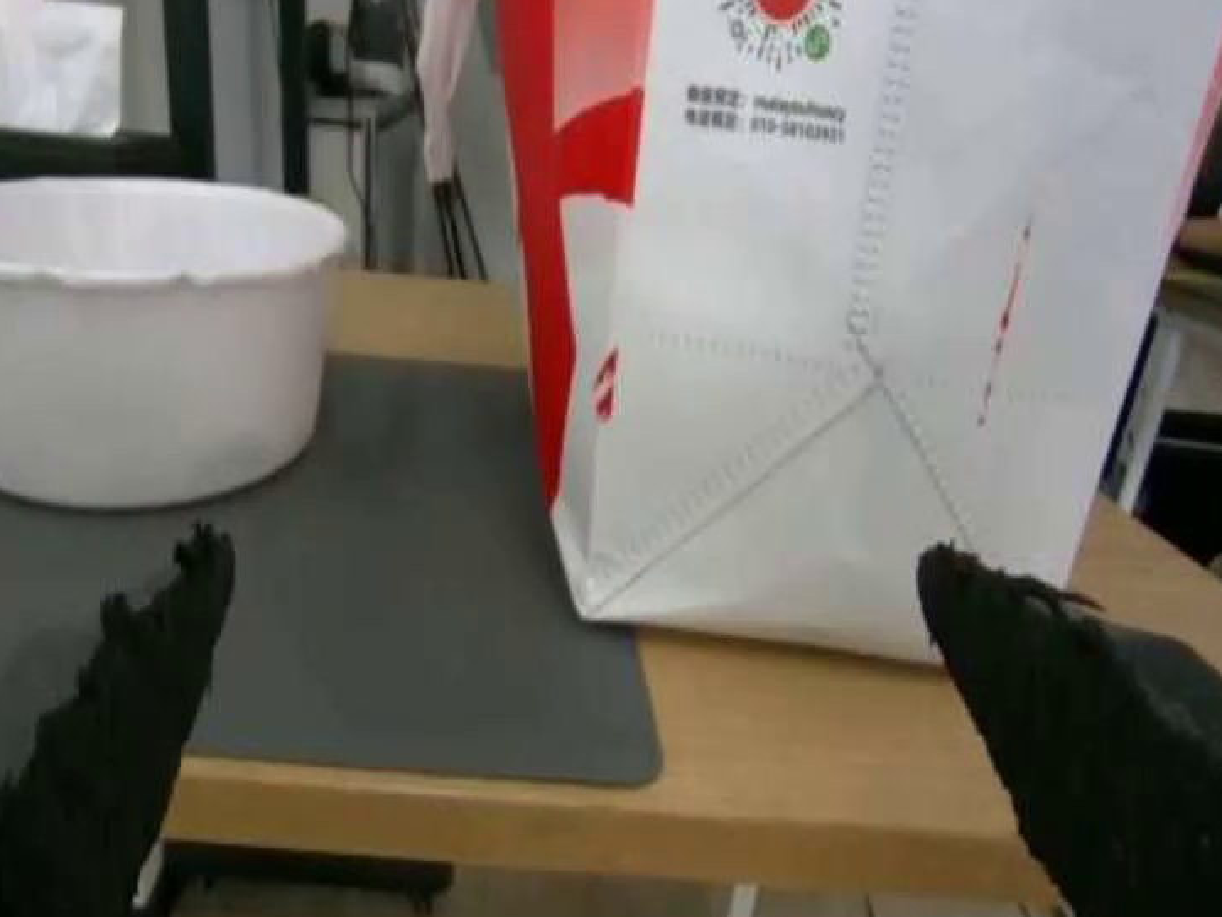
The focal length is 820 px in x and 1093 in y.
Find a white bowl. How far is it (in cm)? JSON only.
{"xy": [125, 330], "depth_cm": 36.0}
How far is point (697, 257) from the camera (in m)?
0.310
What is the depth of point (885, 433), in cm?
32.1
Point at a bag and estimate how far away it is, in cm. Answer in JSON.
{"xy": [851, 206], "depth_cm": 30.0}
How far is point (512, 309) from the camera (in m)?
0.784
